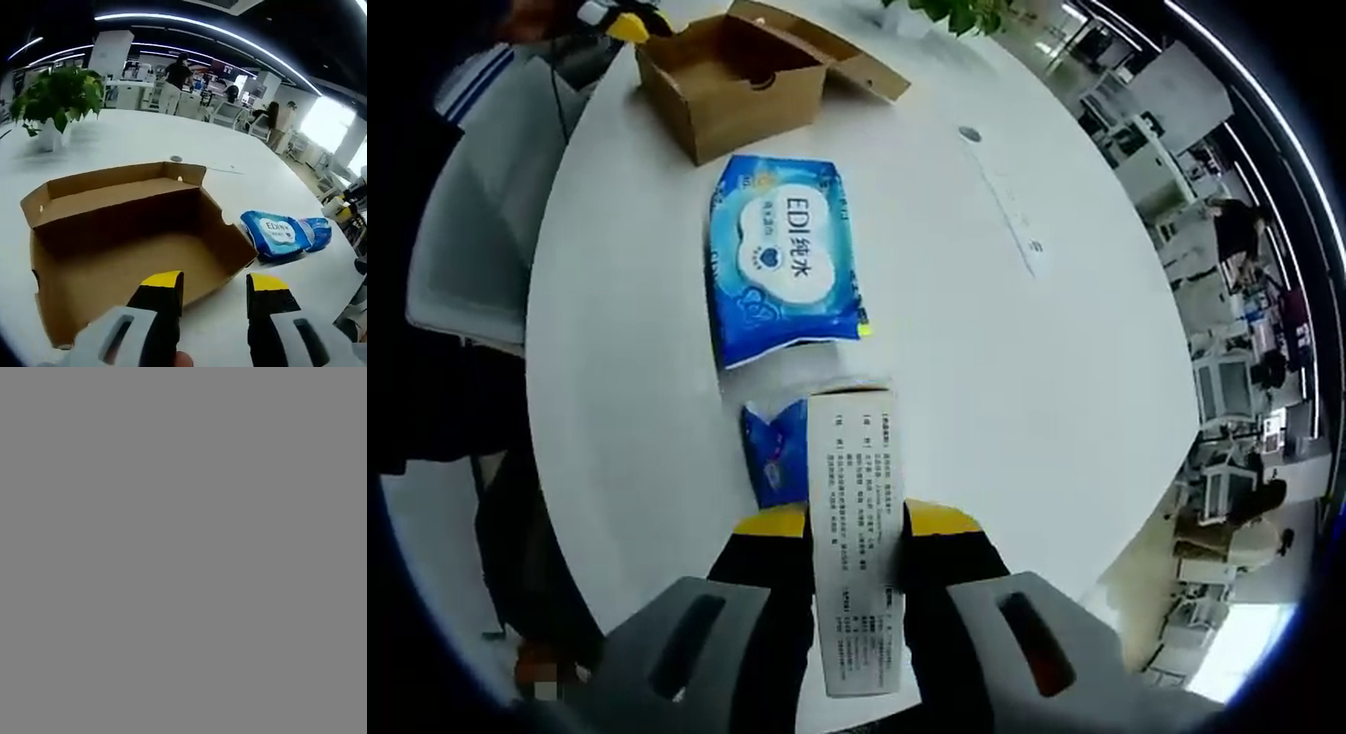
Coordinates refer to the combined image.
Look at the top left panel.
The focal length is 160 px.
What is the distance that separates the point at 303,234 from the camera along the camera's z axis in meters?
0.31

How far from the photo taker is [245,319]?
0.580ft

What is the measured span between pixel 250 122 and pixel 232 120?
0.42 meters

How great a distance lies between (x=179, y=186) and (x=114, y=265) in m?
0.18

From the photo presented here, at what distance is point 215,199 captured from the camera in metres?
0.41

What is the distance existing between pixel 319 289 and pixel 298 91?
231.76 inches

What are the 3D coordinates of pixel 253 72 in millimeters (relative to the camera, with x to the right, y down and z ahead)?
(2232, -4081, 4343)

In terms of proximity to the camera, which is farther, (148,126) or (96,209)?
(148,126)

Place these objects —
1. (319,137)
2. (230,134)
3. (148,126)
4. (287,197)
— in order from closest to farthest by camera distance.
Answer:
1. (287,197)
2. (148,126)
3. (230,134)
4. (319,137)

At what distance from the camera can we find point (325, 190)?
162.2cm

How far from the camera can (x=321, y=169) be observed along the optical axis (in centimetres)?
298.4

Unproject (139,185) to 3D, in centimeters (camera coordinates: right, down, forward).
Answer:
(-9.2, 0.3, 32.7)

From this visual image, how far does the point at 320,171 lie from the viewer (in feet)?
9.94

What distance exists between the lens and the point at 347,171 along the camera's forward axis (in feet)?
7.31

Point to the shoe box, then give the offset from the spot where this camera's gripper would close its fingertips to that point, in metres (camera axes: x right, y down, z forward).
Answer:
(127, 245), offset (-0.122, 0.041, 0.139)

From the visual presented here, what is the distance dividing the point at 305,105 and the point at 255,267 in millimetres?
5478

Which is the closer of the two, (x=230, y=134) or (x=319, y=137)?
(x=230, y=134)

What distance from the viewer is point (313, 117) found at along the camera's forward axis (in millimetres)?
3280
